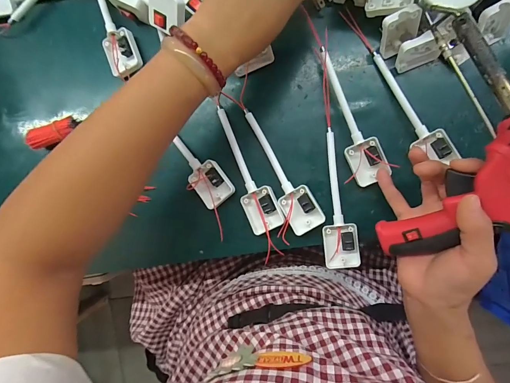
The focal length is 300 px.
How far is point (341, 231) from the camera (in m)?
0.33
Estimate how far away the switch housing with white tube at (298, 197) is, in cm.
34.0
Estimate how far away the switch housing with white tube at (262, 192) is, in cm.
34.2
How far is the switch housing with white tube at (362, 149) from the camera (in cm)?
33.5
